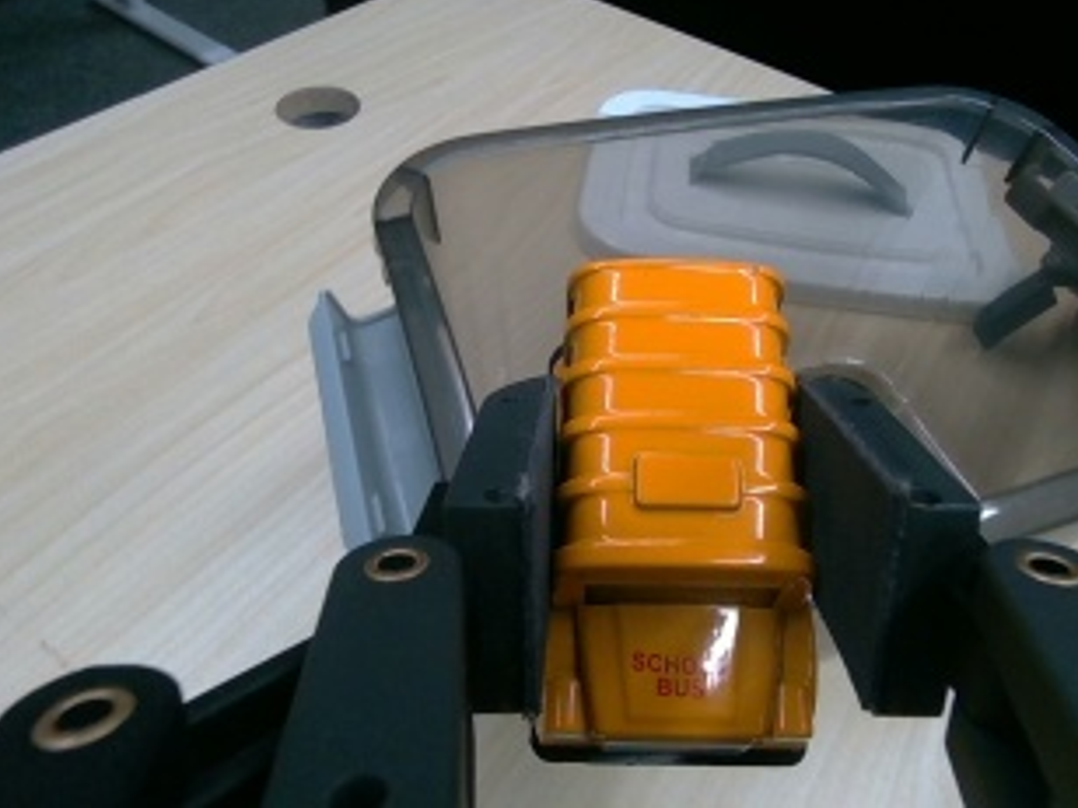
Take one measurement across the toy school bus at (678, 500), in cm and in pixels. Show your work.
Physical span ~ 6.9 cm
Opposite edges: (674, 751), (683, 261)
Apparent span = sqrt((683 - 674)**2 + (751 - 261)**2) = 490 px
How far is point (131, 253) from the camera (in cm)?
36.6
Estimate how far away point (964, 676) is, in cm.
7.4
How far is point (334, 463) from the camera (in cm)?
17.1
